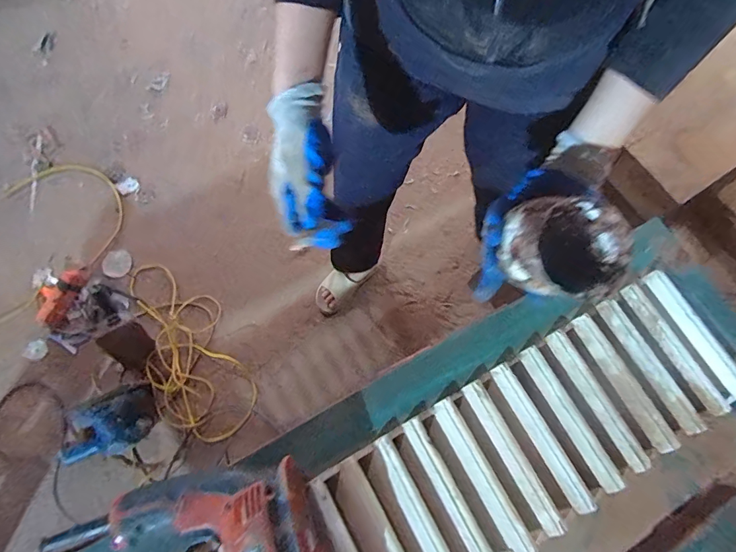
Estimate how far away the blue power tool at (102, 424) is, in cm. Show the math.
Edge pixels: (58, 453), (156, 410)
True span across the view ≈ 27.7 cm
Apparent span = √((156 − 58)² + (453 − 410)²) = 107 px
Focal length ≈ 410 px
Distance = focal length × true span / apparent span = 410 × 27.7 / 107 = 106.1 cm
